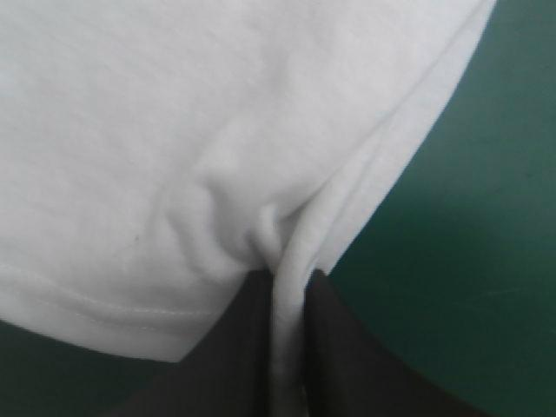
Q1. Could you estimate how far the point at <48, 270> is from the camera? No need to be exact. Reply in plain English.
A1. I'd estimate 119 mm.

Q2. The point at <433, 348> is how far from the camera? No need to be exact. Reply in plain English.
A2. Maybe 119 mm.

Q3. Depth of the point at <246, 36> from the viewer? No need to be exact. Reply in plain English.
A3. It's 110 mm away.

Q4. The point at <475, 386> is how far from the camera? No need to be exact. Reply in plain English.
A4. That's 123 mm.

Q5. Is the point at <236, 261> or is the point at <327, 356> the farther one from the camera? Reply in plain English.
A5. the point at <236, 261>

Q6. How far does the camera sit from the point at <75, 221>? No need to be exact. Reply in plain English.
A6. Looks like 118 mm.

